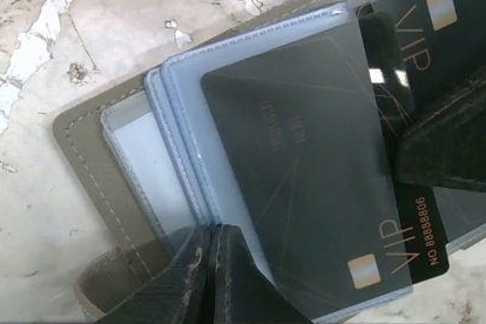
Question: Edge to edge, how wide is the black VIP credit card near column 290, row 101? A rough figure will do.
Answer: 0.04 m

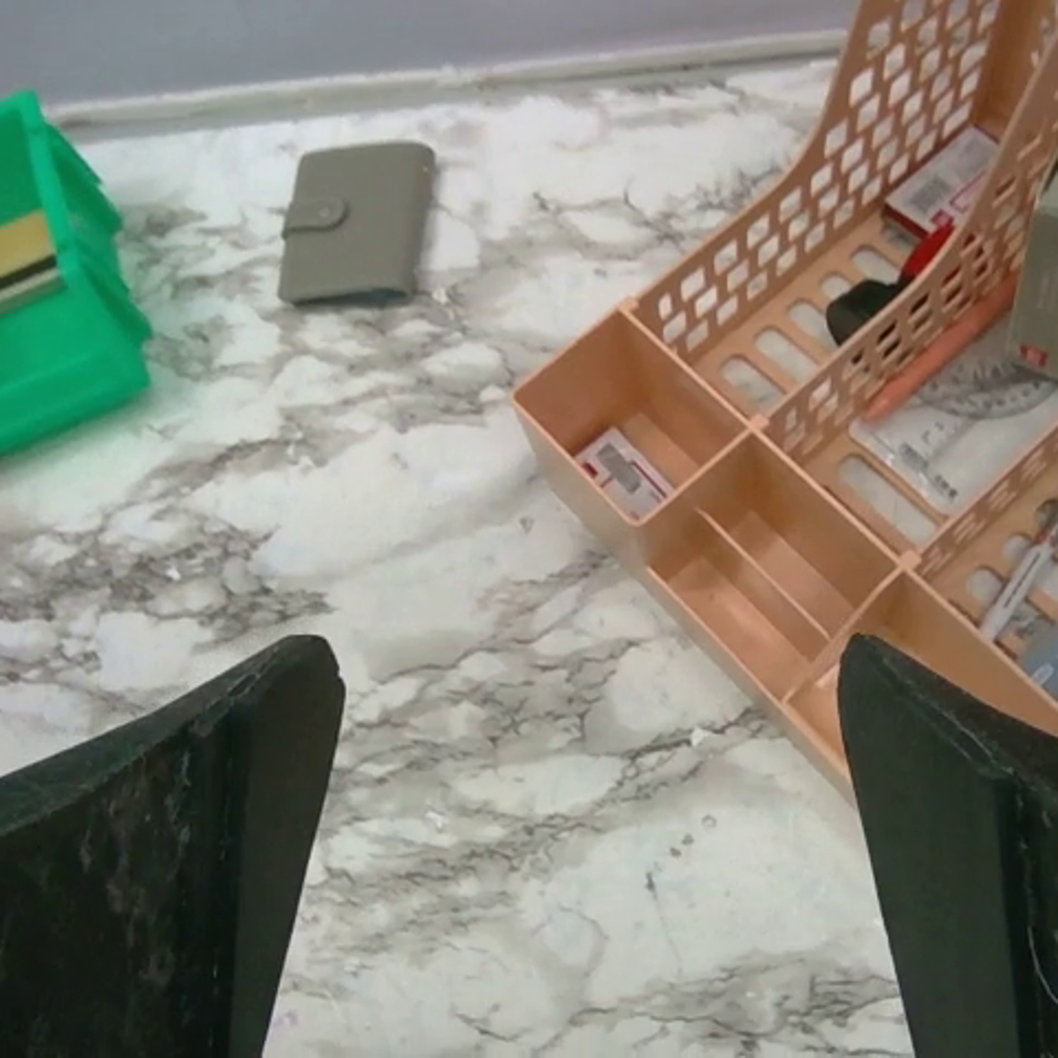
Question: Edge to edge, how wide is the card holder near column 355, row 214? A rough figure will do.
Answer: 0.08 m

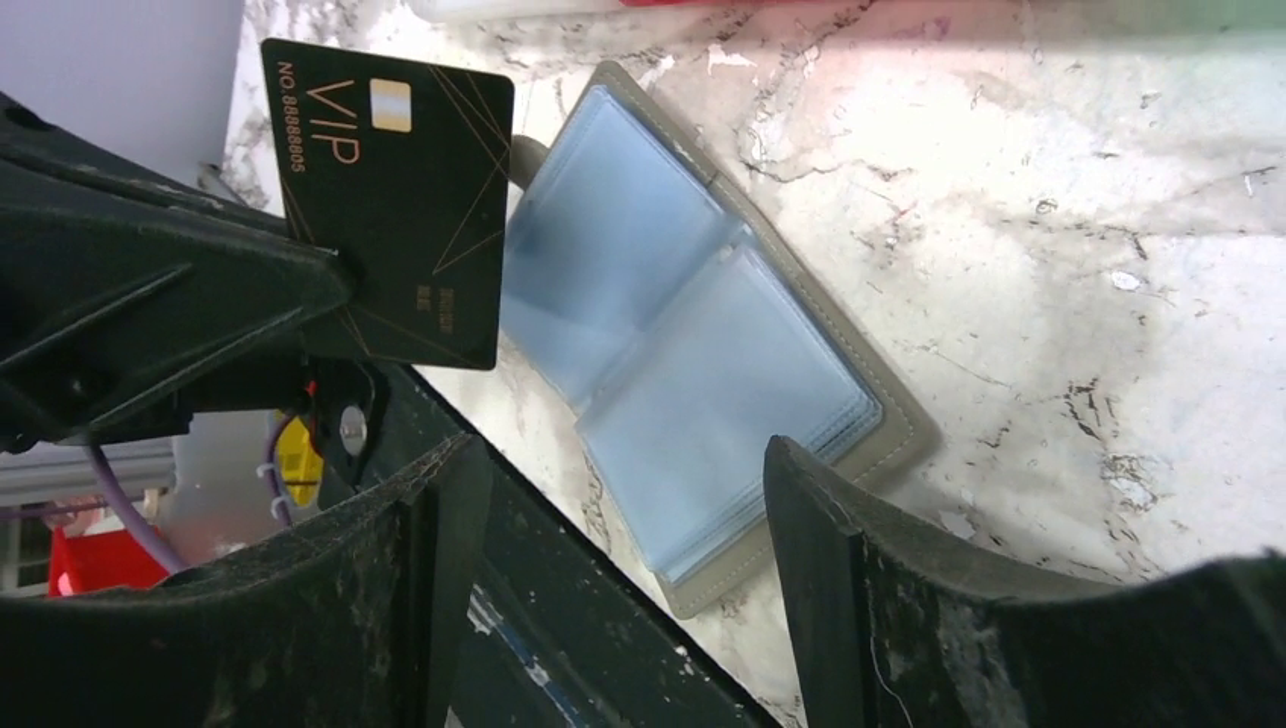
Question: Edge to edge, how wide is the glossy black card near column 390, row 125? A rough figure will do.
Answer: 0.05 m

